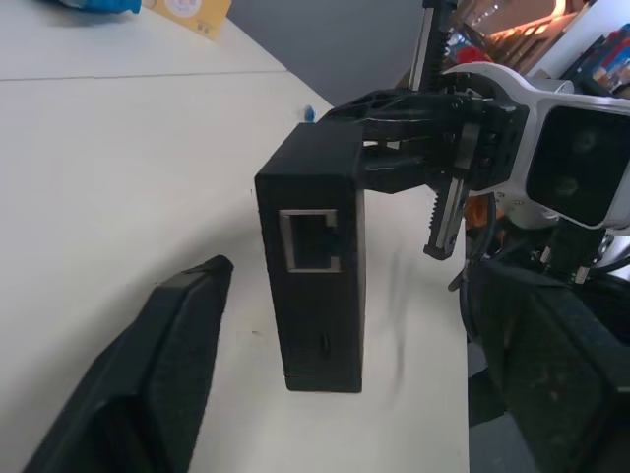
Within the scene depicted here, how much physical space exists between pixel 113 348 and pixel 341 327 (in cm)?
5.1

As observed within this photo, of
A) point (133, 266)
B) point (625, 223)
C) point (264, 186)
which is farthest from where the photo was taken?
point (133, 266)

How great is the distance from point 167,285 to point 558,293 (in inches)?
3.02

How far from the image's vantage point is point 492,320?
0.087 m

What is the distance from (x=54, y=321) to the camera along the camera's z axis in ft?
0.537

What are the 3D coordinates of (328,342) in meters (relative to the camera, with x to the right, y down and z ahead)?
(0.003, 0.026, 0.097)

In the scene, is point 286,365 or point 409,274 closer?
point 286,365

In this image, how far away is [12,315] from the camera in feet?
0.510

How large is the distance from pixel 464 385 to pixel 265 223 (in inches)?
11.70

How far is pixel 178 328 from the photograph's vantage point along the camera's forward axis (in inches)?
2.61

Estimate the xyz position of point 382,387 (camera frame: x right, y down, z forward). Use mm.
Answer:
(45, 101, 260)

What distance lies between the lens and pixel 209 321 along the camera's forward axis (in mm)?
85

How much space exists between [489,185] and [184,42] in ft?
1.446

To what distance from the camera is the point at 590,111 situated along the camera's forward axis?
0.143m

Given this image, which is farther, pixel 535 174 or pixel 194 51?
pixel 194 51

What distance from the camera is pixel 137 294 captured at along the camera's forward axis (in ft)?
0.646

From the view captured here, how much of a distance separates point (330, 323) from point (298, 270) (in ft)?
0.053

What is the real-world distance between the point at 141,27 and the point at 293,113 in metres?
0.203

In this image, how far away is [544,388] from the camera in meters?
0.069

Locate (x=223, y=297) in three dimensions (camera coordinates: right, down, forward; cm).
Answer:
(-2.3, 1.5, 9.9)

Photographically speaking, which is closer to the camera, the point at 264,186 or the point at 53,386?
the point at 264,186

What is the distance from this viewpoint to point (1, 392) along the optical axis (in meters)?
0.138

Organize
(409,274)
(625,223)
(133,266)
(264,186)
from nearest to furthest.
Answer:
(264,186), (625,223), (133,266), (409,274)
